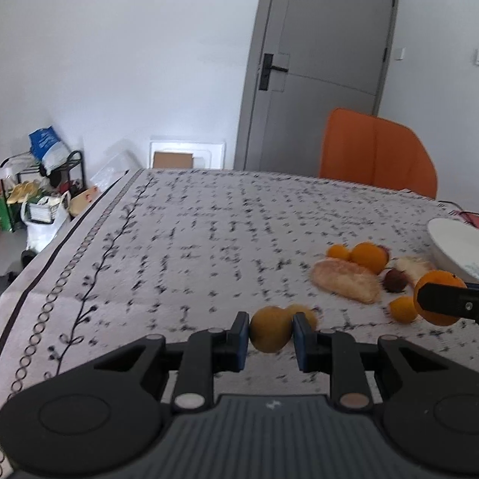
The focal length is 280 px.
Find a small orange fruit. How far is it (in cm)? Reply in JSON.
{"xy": [366, 254], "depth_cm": 27.4}
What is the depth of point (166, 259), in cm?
25.2
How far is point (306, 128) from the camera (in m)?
1.64
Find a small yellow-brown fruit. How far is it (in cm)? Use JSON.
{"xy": [272, 323], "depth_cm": 13.3}
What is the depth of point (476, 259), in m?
0.36
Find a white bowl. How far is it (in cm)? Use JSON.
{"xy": [465, 251], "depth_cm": 36.9}
